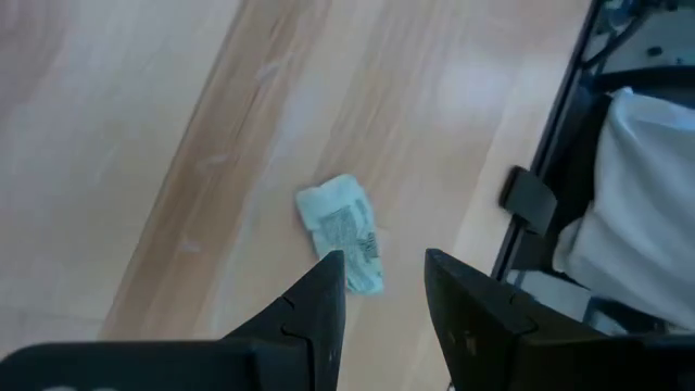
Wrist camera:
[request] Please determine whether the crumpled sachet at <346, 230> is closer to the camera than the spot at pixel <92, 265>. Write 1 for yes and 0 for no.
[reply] 0
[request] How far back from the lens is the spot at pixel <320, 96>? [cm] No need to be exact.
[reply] approximately 14 centimeters
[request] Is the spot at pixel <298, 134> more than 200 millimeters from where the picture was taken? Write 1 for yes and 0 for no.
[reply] 0
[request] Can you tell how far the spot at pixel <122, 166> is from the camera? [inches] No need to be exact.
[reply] approximately 4 inches
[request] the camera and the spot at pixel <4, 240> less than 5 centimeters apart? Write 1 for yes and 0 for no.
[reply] 0
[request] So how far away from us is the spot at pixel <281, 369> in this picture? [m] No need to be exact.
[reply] approximately 0.04 meters
